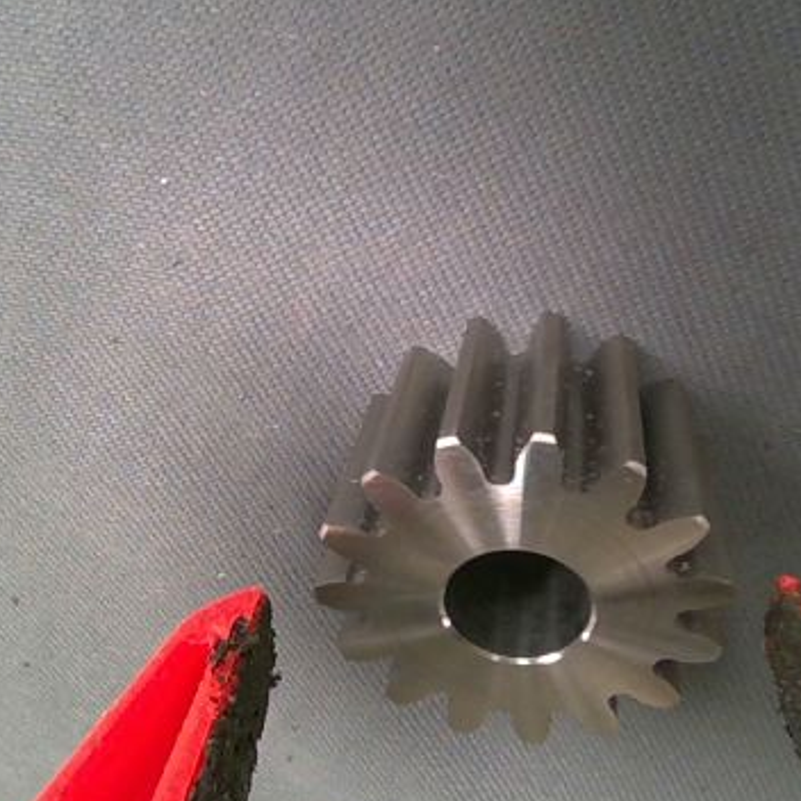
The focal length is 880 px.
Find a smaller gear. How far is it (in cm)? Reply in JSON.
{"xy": [519, 542], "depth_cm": 8.1}
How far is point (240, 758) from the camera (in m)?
0.078
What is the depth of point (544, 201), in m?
0.090
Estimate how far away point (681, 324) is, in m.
0.095
